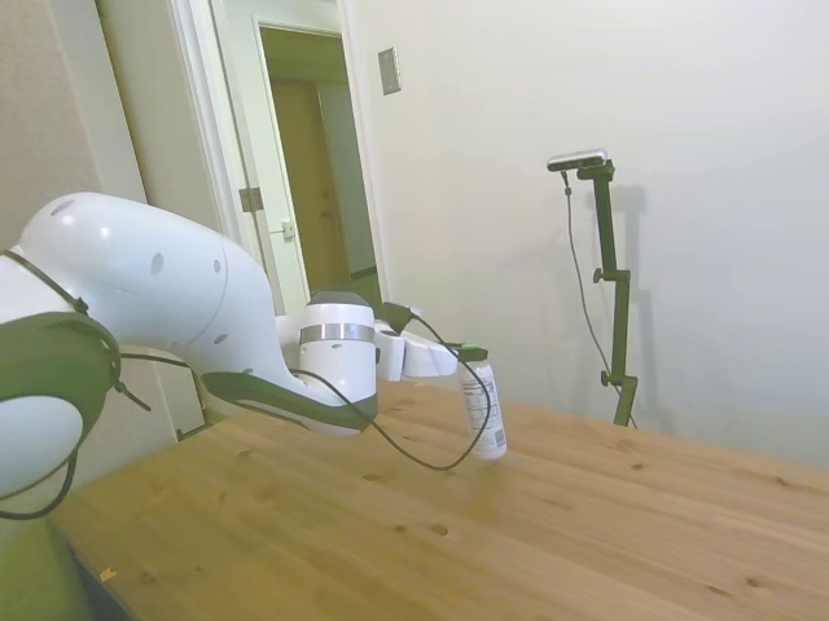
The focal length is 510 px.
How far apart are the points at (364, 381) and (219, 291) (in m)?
0.189
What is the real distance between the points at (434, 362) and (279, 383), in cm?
23.3
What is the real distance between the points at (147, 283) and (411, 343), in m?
0.351
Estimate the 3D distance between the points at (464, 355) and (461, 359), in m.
0.008
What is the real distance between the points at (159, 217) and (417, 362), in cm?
37.0
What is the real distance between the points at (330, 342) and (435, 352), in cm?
16.5
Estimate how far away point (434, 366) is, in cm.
70.7
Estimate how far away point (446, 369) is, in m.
0.713
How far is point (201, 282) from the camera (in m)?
0.481
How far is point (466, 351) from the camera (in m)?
0.811
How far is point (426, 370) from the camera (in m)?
0.704
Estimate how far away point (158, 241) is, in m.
0.455
